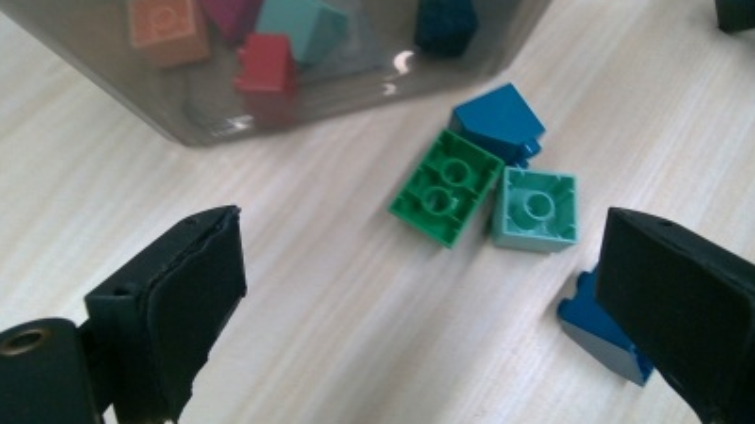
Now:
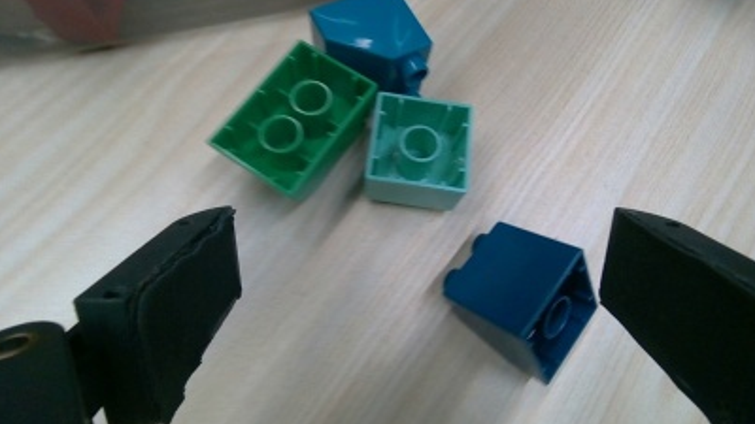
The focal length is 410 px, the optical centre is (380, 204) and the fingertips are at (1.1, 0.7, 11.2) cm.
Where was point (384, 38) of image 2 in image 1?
[509, 128]
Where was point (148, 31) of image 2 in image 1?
[315, 117]
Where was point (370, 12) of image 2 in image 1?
[498, 109]
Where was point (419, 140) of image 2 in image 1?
[537, 203]
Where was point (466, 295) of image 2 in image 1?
[580, 319]
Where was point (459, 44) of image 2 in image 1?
[552, 116]
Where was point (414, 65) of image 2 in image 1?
[529, 148]
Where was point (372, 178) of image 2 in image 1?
[508, 233]
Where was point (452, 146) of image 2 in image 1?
[558, 204]
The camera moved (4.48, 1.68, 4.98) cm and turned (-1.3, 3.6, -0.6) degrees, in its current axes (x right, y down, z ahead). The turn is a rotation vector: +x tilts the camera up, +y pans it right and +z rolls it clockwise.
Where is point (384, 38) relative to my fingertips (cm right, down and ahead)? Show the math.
In image 1: (509, 128)
Lens distortion: small
With the camera's turn undone = (509, 128) rotated by (1.3, -3.6, 0.6) degrees = (483, 121)
Shift in x = 483 - 384 = 99 px
Pixels from centre = 483 - 380 = 103 px
Depth = (focal length · move right - pixels from centre · move ahead) / shift = (410 · 4.48 - 103 · 4.98) / 99 = (1836.8 - 512.94) / 99 = 1323.86 / 99 = 13.4 cm
Right of the camera = (x - centre x) · depth / focal length = (384 - 380) · 13.4 / 410 = 0.1 cm
Down from the camera = (y - centre y) · depth / focal length = (38 - 204) · 13.4 / 410 = -5.4 cm
From the fingertips = (right, down, depth) - fingertips = (0.1, -5.4, 13.4) - (1.1, 0.7, 11.2) = (-1.0, -6.1, 2.2) cm
If I closed now, would that point be between the fingertips? no
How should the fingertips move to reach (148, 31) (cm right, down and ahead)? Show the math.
In image 1: (315, 117)
Lens distortion: small
With the camera's turn undone = (315, 117) rotated by (1.3, -3.6, 0.6) degrees = (289, 105)
Shift in x = 289 - 148 = 141 px
Pixels from centre = 289 - 380 = -91 px
Depth = (focal length · move right - pixels from centre · move ahead) / shift = (410 · 4.48 - (-91) · 4.98) / 141 = (1836.8 - (-453.18)) / 141 = 2289.98 / 141 = 16.2 cm
Right of the camera = (x - centre x) · depth / focal length = (148 - 380) · 16.2 / 410 = -9.2 cm
Down from the camera = (y - centre y) · depth / focal length = (31 - 204) · 16.2 / 410 = -6.8 cm
From the fingertips = (right, down, depth) - fingertips = (-9.2, -6.8, 16.2) - (1.1, 0.7, 11.2) = (-10.3, -7.5, 5.0) cm
If I closed now, would that point be between the fingertips? no
